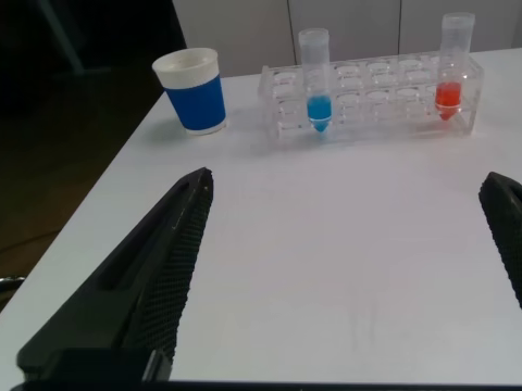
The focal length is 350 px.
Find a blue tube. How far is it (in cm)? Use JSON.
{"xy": [319, 92], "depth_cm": 38.4}
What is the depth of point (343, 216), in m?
0.323
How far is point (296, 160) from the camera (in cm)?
39.8
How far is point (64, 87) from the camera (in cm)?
278.0
